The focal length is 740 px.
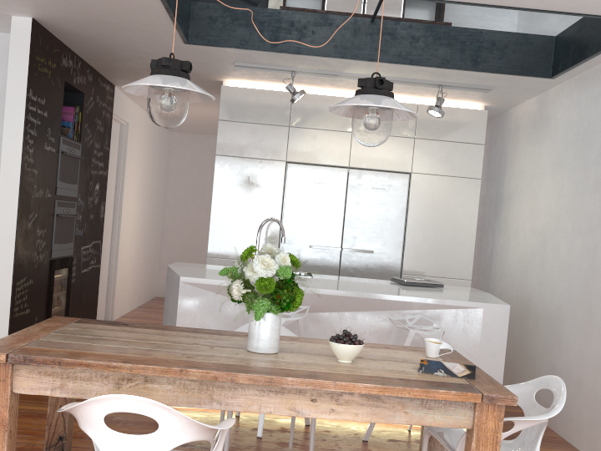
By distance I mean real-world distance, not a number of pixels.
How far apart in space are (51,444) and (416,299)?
2405 millimetres

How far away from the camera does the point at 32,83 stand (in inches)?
204

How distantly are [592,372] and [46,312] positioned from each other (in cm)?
406

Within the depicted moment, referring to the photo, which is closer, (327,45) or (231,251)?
(327,45)

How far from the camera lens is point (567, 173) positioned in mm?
5327

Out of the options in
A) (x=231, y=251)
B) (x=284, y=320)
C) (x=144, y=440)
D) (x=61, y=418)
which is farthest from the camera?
(x=231, y=251)

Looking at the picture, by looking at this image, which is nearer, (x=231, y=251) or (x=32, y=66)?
(x=32, y=66)

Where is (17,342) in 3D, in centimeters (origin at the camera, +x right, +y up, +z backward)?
(-106, -44, -276)

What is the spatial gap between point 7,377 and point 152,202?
7788 millimetres

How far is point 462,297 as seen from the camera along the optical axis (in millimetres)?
4907

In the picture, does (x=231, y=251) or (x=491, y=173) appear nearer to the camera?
(x=231, y=251)

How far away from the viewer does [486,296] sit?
5047 millimetres

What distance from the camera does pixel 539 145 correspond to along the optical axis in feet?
19.6

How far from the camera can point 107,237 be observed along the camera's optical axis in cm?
814

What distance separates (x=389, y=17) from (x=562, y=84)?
4.64ft

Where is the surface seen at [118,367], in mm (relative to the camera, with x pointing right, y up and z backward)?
(-624, -487, -2529)

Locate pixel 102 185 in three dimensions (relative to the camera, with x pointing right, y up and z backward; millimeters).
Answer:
(-1961, 391, -7342)

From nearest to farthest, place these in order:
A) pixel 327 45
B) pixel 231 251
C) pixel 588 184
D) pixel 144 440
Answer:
pixel 144 440, pixel 588 184, pixel 327 45, pixel 231 251

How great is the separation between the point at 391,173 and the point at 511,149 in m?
1.12

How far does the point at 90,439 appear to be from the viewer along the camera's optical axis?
3.99m

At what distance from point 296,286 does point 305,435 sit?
1.72m

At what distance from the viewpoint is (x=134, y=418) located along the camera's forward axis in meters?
4.48

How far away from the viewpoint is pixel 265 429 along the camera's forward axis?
14.7 ft
